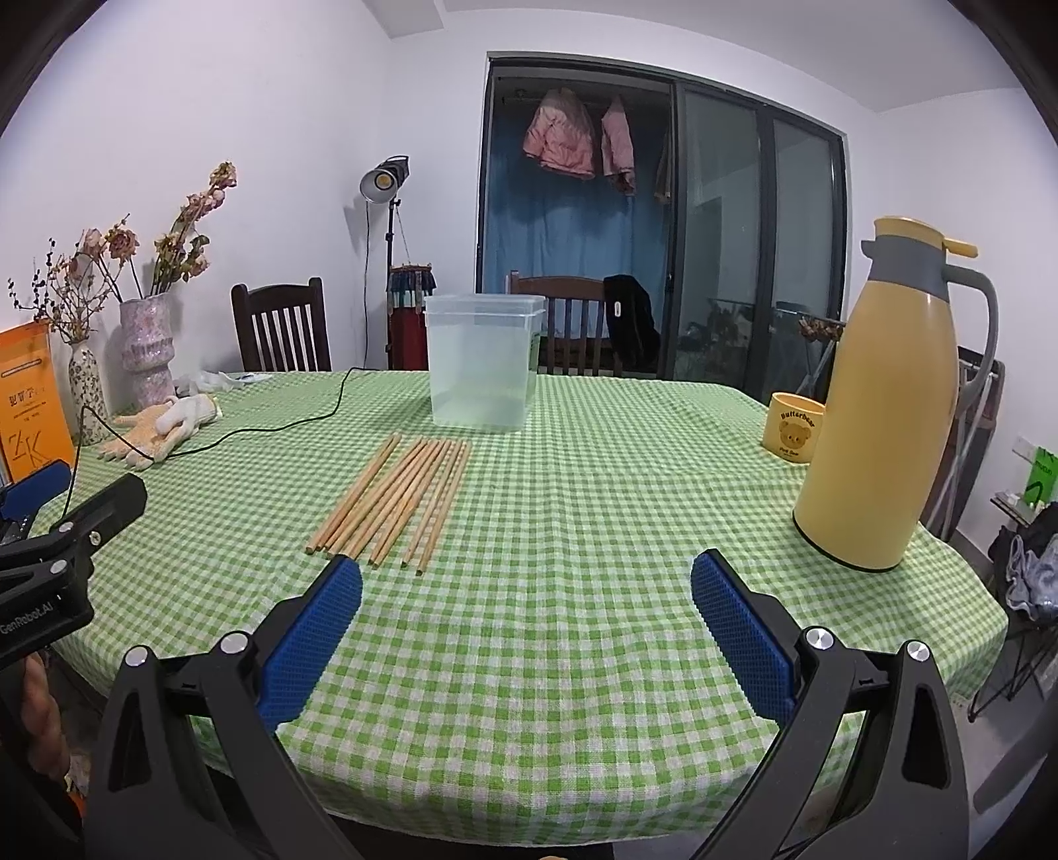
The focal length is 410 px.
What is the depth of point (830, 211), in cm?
176.7
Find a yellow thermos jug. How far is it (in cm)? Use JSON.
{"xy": [868, 475], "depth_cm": 25.0}
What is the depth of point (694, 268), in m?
2.037
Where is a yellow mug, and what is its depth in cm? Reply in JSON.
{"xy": [795, 419], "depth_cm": 46.8}
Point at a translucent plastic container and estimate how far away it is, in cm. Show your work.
Pixel: (483, 341)
Edges: (485, 294), (485, 427)
Size in pixels = 427 − 294 = 133 px
Physical size ≈ 17.6 cm
Distance = focal length × physical size / size in pixels = 410 × 17.6 / 133 = 54.3 cm
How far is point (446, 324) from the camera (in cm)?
50.6
